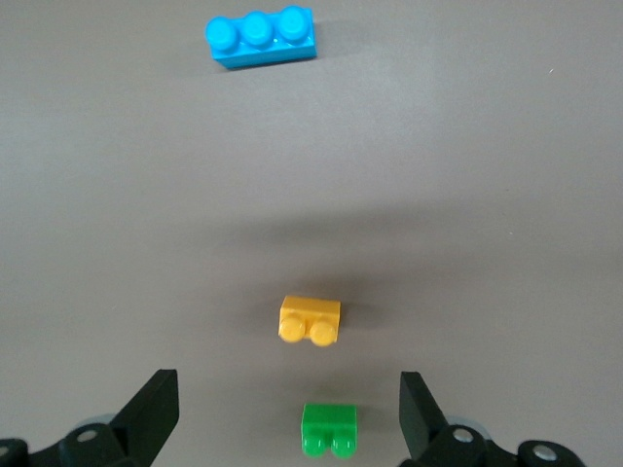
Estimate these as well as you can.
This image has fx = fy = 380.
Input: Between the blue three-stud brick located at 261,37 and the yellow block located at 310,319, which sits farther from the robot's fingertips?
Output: blue three-stud brick
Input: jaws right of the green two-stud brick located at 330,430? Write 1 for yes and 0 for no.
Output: 0
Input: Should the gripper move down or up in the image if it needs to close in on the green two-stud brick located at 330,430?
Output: down
